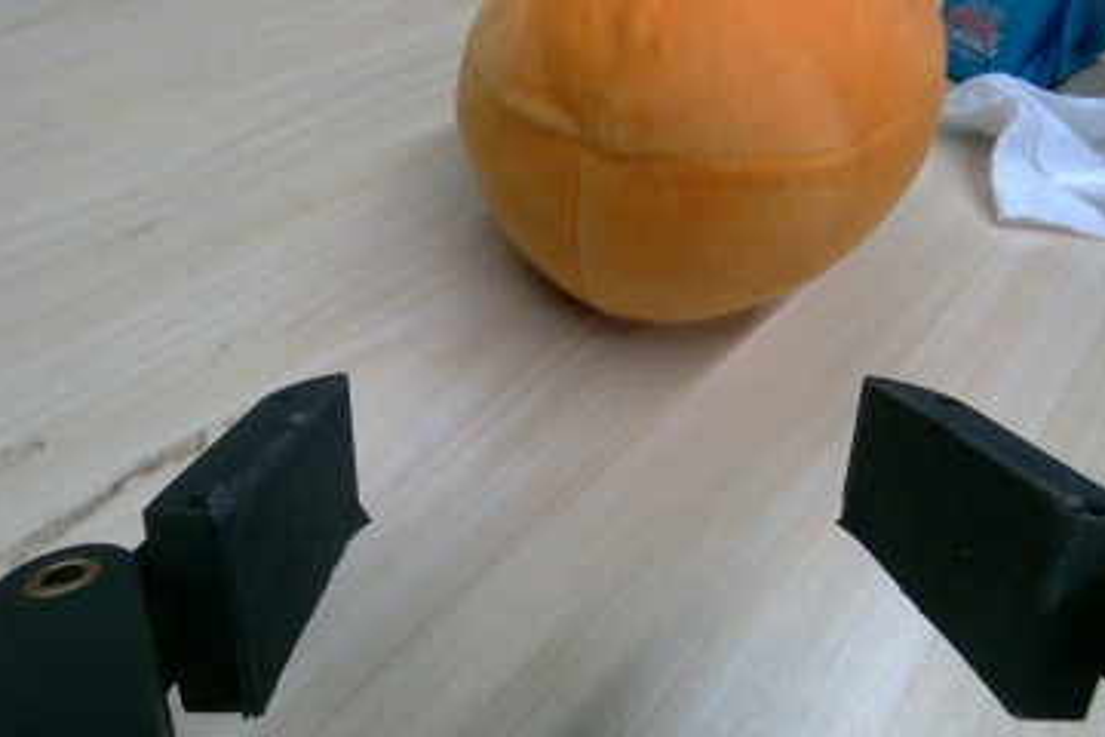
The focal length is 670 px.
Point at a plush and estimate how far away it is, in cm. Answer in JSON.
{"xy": [692, 139], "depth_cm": 13.0}
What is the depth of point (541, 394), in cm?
18.7
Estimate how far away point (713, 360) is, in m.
0.200
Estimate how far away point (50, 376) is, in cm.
17.4
